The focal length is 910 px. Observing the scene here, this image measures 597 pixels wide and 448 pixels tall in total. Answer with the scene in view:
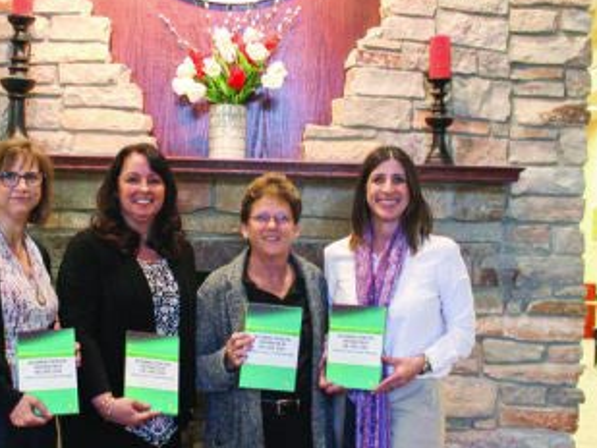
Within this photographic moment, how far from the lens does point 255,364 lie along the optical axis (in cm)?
228

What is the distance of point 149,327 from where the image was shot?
2.32 meters

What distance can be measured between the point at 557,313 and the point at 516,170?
1.93ft

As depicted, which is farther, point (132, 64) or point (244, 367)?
point (132, 64)

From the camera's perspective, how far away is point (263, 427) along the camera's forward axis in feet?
7.76

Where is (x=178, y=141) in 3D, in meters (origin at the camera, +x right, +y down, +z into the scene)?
(-0.48, -0.33, 3.56)

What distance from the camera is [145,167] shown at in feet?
7.73

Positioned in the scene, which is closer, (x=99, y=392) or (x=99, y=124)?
(x=99, y=392)

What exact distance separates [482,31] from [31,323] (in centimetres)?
208

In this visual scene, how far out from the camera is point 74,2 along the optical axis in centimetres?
340

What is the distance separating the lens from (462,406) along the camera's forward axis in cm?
342

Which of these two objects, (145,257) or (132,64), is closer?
(145,257)

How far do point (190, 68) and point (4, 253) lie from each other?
1.31m

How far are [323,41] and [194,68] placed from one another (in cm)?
56

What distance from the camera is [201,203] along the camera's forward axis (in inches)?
130

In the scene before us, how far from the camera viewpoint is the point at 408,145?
348cm

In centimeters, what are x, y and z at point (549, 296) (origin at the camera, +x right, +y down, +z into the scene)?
(92, 27, 348)

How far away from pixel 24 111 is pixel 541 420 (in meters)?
2.23

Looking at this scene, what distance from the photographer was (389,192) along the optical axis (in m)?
2.49

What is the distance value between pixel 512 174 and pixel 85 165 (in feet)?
4.93

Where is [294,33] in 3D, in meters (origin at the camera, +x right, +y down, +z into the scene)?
(-0.02, -0.75, 3.60)
